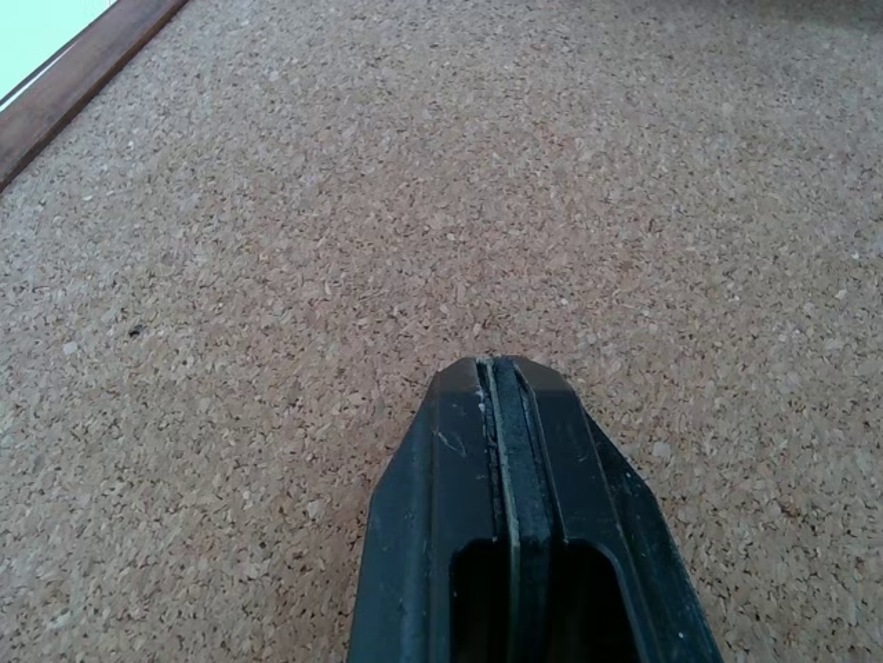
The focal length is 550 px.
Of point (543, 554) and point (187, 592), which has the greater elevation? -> point (543, 554)
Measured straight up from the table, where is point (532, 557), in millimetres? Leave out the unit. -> 33
